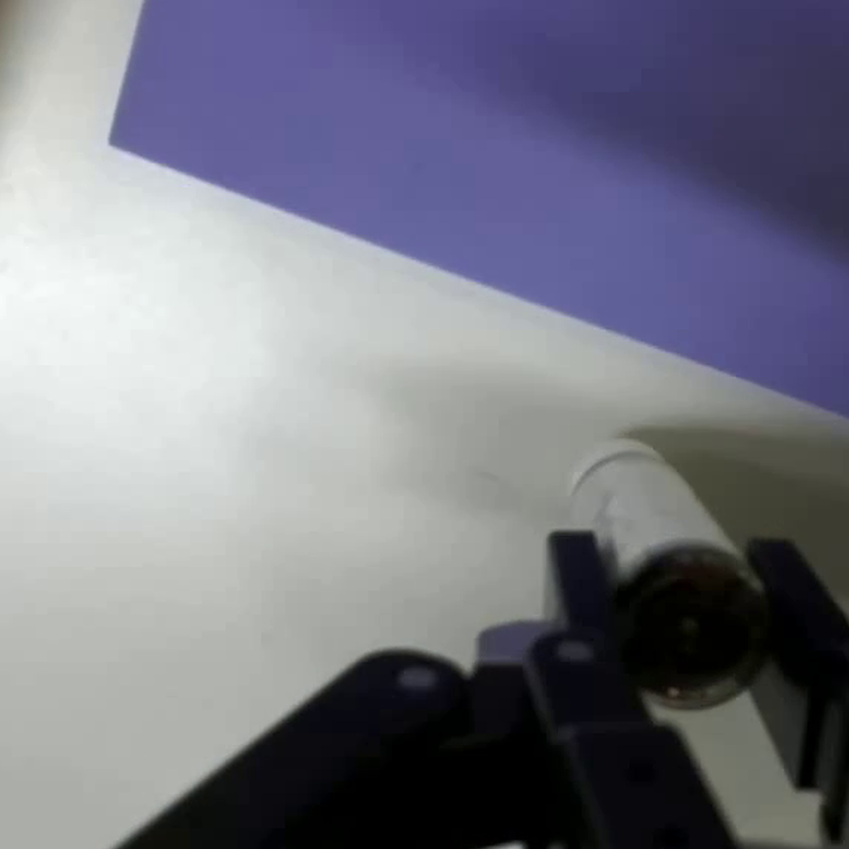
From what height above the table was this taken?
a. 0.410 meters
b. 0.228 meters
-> b
